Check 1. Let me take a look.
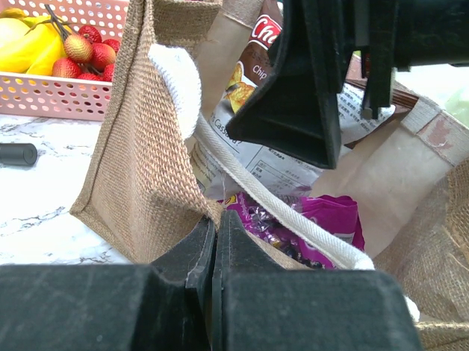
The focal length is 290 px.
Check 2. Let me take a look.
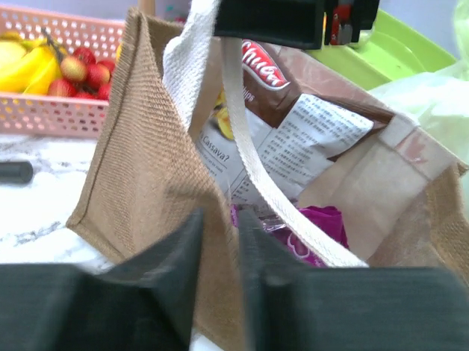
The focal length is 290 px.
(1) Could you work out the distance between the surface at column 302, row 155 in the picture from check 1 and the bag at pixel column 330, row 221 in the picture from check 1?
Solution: Close to 149 millimeters.
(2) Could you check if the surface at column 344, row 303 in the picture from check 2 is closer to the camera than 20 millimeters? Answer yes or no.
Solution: No.
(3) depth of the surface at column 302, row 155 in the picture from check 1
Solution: Its depth is about 172 millimeters.
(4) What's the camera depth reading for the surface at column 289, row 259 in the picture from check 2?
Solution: It's 84 millimeters away.
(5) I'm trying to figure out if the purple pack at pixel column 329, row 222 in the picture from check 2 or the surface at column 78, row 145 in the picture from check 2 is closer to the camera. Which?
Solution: That would be the purple pack at pixel column 329, row 222 in the picture from check 2.
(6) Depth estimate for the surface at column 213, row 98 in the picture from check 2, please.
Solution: Looks like 276 millimeters.
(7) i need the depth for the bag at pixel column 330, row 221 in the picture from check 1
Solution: About 296 millimeters from the camera.
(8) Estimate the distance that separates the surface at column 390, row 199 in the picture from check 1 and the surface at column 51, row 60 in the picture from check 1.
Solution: approx 479 millimeters
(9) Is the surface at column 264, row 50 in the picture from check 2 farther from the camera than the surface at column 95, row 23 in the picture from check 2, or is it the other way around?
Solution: That would be the surface at column 95, row 23 in the picture from check 2.
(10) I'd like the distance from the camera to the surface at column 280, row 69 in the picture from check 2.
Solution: 281 millimeters, roughly.
